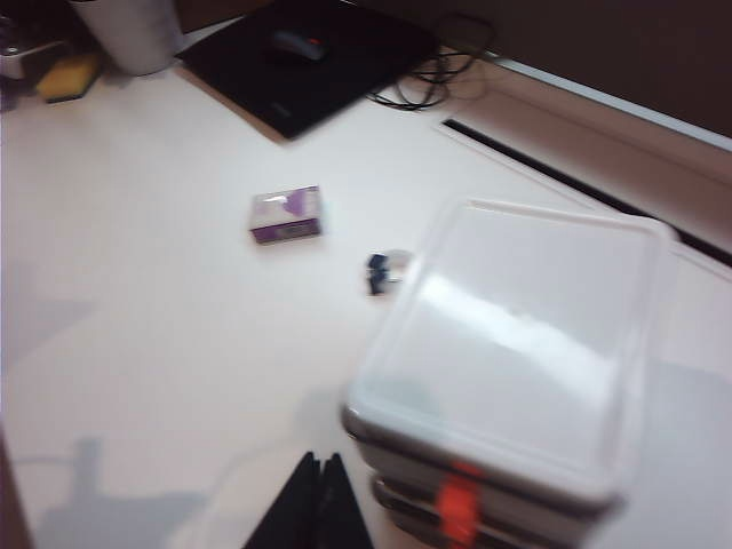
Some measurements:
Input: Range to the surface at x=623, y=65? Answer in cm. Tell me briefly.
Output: Looks like 54.4 cm.
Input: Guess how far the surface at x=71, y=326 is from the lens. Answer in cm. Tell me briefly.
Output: Around 54.6 cm.
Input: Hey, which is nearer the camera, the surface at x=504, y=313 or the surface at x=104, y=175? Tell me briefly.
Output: The nearer one is the surface at x=504, y=313.
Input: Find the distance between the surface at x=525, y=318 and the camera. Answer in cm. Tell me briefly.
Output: About 26.7 cm from the camera.
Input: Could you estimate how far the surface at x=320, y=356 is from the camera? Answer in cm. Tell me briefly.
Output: About 46.4 cm from the camera.
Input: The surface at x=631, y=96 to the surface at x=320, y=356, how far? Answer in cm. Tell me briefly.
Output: ~42.9 cm
